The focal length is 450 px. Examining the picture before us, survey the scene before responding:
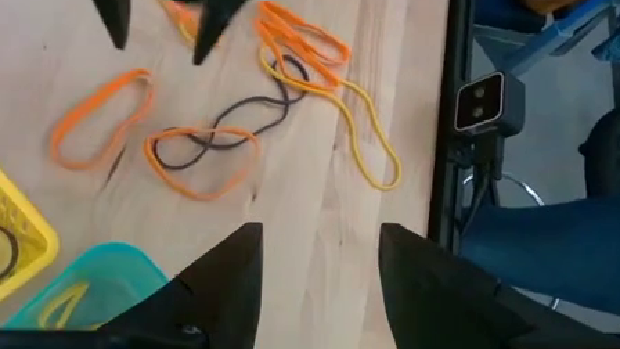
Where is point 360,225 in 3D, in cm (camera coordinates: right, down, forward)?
(3.5, 3.6, 32.7)

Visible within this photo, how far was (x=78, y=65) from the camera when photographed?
0.841ft

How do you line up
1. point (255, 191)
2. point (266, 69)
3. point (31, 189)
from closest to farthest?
1. point (31, 189)
2. point (255, 191)
3. point (266, 69)

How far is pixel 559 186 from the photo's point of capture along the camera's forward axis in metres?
1.672

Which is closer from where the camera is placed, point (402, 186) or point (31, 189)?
point (31, 189)

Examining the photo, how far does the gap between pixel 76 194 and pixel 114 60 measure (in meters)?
0.088

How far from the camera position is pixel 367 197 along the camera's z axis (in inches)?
13.22

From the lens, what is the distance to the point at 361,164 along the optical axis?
0.341 meters

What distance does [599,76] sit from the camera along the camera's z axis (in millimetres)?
1992

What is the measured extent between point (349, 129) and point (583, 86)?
1925 millimetres

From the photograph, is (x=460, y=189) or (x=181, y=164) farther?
(x=460, y=189)

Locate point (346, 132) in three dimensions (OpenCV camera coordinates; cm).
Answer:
(2.6, -3.2, 34.1)

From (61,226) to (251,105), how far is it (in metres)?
0.142

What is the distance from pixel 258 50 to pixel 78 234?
0.572 ft

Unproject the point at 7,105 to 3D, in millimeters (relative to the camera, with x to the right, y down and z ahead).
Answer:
(-168, -38, 232)

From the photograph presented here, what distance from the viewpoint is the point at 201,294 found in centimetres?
7.2

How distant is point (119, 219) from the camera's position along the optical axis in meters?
0.247

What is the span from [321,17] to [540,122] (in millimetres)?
1588

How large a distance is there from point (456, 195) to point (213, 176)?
20.2 centimetres

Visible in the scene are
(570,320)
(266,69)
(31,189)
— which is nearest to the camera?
(570,320)

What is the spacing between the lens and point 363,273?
318 mm

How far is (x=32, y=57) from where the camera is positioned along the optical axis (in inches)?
9.62
